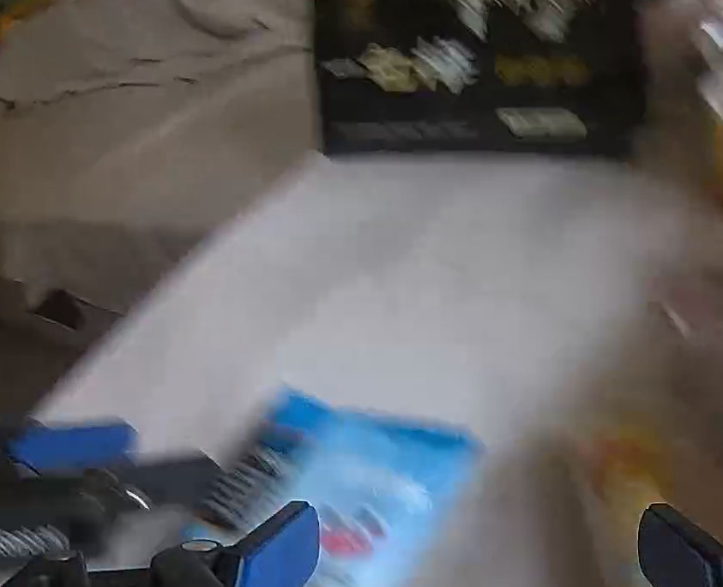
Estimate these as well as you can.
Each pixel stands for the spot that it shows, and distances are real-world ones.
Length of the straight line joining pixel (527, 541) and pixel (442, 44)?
~325 mm
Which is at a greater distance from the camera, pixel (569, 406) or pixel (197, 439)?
pixel (197, 439)
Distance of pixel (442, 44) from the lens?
~405 mm
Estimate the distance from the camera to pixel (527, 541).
~198 mm
